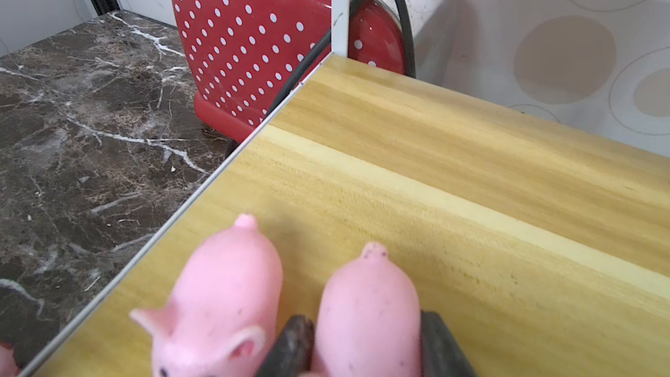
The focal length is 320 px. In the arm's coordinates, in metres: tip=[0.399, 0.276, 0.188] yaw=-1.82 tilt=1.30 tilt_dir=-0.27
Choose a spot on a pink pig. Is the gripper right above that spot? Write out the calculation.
Pink pig: pixel (213, 329)
Going straight down, the gripper lands at: (366, 329)
Gap right in the picture: about -0.039 m
Gap up in the picture: about -0.007 m
Picture right, in the arm's axes = (cos(yaw), sin(yaw)) = (cos(-1.82), sin(-1.82)) = (-0.247, -0.969)
Picture up, in the arm's axes = (-sin(yaw), cos(yaw)) = (0.969, -0.247)
Move = gap right * picture right + gap up * picture up = -0.039 * (-0.247, -0.969) + (-0.007) * (0.969, -0.247) = (0.003, 0.040) m
New position = tip + move = (0.399, 0.276) + (0.003, 0.040) = (0.402, 0.316) m
Length of the move = sqrt(0.003^2 + 0.040^2) = 0.040 m
Lined up (within 0.02 m)? 0.040 >= 0.02, so no
